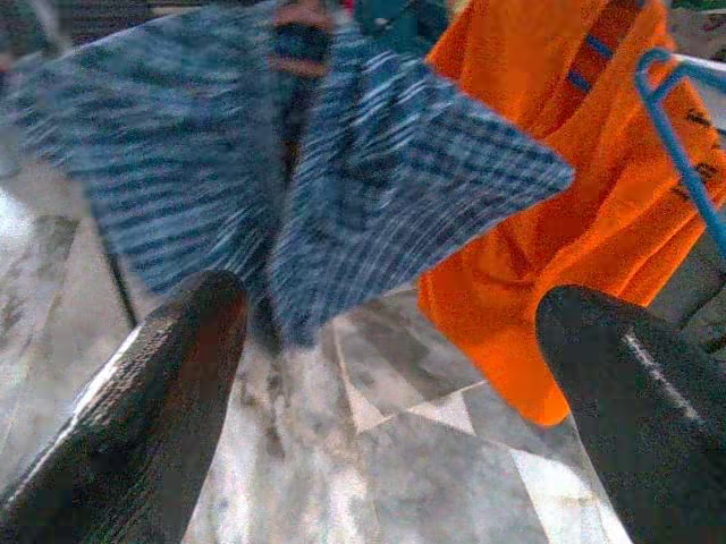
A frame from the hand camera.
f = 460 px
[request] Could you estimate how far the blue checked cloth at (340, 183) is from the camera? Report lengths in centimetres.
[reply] 33.0
